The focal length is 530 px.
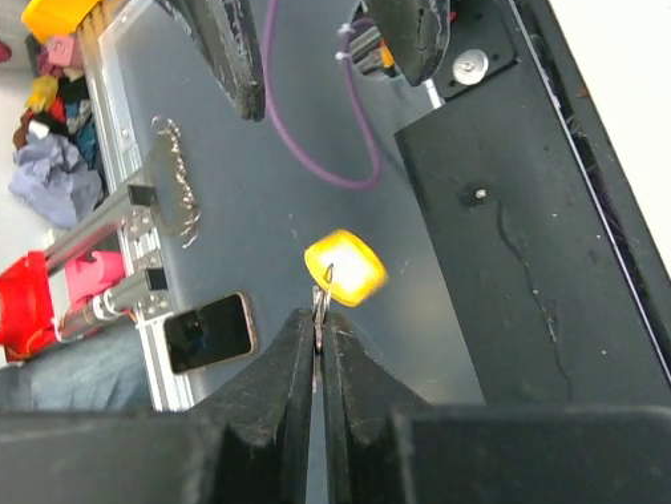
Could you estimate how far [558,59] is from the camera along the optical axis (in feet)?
1.329

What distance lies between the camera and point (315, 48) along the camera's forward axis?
54.2 centimetres

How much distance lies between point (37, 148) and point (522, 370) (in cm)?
228.6

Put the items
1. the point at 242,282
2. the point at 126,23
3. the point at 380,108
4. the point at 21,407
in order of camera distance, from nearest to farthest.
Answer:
the point at 380,108 < the point at 242,282 < the point at 126,23 < the point at 21,407

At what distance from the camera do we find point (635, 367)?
370 mm

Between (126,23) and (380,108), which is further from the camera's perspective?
(126,23)

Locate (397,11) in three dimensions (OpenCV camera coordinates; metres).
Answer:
(0.013, -0.050, 0.108)

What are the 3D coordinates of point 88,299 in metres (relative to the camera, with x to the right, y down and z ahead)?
(-0.366, 0.071, 0.765)

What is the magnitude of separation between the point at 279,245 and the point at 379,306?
5.47 inches

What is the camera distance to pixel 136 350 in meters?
0.808

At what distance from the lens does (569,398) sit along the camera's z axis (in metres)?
0.394

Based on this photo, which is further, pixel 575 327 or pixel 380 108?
pixel 380 108

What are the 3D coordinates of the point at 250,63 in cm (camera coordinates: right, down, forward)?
(-1.6, -3.5, 9.6)

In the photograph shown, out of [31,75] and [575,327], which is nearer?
[575,327]

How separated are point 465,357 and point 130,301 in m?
0.461

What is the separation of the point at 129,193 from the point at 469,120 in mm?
464

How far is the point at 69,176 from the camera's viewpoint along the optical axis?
7.172 ft

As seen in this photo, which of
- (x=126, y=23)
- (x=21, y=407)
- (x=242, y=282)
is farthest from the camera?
(x=21, y=407)

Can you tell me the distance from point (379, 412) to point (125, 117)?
0.768 metres

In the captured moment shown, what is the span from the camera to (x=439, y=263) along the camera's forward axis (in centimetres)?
45.8

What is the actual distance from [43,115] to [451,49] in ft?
7.445

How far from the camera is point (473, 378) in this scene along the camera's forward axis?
440 millimetres

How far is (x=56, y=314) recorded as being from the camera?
2.760 ft
